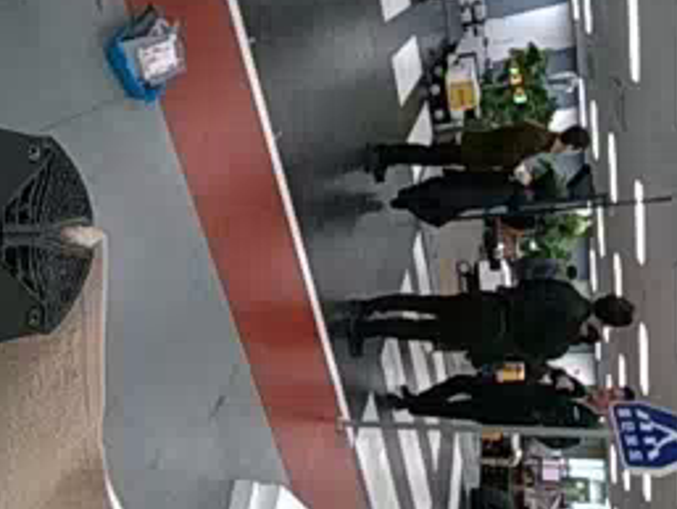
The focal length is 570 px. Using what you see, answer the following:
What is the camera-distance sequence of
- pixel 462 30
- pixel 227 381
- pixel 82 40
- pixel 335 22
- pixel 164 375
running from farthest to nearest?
pixel 462 30 → pixel 335 22 → pixel 227 381 → pixel 164 375 → pixel 82 40

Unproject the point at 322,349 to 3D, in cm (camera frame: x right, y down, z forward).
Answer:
(-10.5, 57.0, 347.6)

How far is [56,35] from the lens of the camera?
1.627 m

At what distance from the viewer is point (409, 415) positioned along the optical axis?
5.248 m

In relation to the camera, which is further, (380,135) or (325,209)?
(380,135)

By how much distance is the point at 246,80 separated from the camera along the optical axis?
2.831m

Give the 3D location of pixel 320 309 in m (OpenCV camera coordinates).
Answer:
(-0.121, 0.332, 3.474)

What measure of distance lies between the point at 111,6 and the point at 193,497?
1.789 m

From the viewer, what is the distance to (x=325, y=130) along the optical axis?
3893mm

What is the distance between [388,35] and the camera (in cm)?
613.7

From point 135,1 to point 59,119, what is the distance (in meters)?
0.676

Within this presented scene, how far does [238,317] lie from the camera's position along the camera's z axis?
2.536 metres

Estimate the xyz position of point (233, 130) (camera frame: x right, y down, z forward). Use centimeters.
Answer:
(-50.1, -58.5, 264.1)

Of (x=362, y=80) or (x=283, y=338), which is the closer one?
(x=283, y=338)

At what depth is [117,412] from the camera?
5.753ft

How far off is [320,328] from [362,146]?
1857mm

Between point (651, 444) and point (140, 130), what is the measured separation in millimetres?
2804

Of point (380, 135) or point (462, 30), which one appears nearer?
point (380, 135)

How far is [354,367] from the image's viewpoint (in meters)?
3.971

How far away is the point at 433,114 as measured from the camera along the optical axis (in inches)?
325.70

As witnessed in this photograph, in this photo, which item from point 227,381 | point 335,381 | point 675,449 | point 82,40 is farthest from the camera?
point 335,381

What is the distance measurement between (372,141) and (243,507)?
11.461ft

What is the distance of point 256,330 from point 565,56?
325.06 inches
